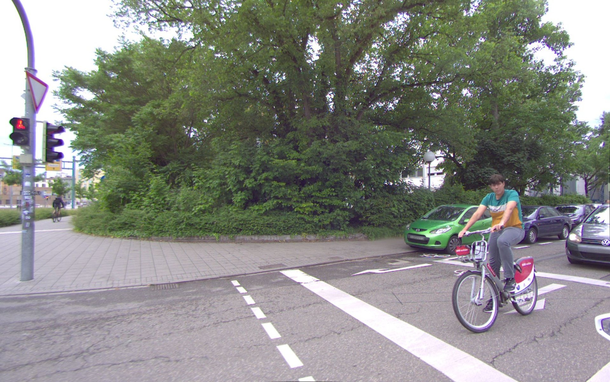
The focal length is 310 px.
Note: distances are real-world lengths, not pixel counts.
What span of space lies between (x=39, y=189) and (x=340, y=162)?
95976 mm

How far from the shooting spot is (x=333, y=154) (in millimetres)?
11255

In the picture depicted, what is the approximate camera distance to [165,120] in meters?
21.6

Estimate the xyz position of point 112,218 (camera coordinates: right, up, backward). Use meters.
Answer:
(-7.76, -0.97, -12.47)

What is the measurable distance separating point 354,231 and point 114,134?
41.9ft

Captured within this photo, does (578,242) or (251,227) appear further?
(251,227)

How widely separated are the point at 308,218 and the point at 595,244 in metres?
8.14

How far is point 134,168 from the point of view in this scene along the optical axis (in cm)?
1670

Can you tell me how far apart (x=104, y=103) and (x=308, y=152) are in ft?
49.2

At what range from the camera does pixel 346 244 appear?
10.1 m

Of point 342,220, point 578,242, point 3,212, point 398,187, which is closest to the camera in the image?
point 578,242

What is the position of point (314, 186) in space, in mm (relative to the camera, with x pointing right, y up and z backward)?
(279, 261, -12828)

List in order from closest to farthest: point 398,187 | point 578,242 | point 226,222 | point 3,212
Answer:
point 578,242 < point 226,222 < point 398,187 < point 3,212

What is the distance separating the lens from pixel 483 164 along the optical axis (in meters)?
19.0

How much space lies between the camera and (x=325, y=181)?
12.7 metres

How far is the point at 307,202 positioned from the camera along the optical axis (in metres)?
12.0

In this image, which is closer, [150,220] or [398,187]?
[150,220]

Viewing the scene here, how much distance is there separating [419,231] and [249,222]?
19.6 ft

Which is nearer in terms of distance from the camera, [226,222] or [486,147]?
[226,222]

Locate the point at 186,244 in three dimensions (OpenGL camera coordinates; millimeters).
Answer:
(-3666, -1503, -9496)

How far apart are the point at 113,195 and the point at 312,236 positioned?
9.17m

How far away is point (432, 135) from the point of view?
20.0 meters

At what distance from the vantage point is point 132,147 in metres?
16.4
